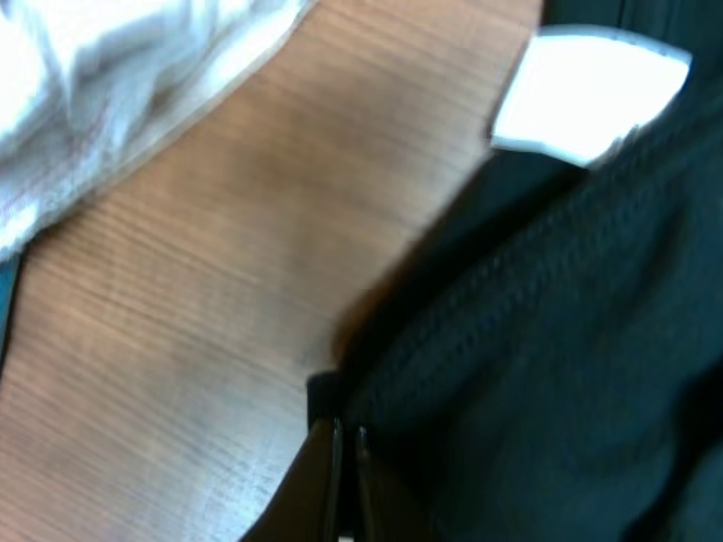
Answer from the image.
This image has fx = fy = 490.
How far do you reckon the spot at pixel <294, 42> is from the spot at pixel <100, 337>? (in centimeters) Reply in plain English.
Roughly 9.6 centimetres in a straight line.
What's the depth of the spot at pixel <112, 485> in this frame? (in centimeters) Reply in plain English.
The depth is 13.7 centimetres.
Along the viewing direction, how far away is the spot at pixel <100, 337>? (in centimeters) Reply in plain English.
About 13.4 centimetres.
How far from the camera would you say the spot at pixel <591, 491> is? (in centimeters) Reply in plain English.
Depth: 12.1 centimetres.
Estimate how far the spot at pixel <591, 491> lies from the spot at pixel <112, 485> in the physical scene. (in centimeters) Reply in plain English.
Just about 12.9 centimetres.
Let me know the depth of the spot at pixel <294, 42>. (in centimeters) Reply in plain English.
Its depth is about 12.6 centimetres.
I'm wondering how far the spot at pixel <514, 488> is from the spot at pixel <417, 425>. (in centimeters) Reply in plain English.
I'd say 2.9 centimetres.
